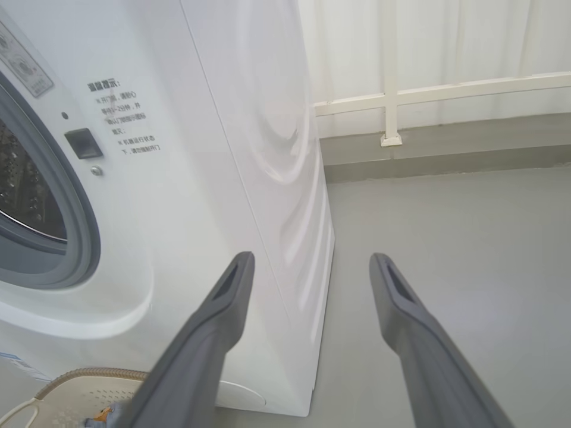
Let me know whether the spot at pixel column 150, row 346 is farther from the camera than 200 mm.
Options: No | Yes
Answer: Yes
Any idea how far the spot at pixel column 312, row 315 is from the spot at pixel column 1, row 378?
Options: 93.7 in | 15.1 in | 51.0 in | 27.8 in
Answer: 27.8 in
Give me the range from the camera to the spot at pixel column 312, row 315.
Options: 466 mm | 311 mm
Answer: 466 mm
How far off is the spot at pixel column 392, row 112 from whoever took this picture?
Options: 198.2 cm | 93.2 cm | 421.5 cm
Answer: 93.2 cm
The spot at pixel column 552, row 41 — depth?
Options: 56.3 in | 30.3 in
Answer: 30.3 in
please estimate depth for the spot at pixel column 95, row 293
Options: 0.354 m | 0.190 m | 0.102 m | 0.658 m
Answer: 0.354 m
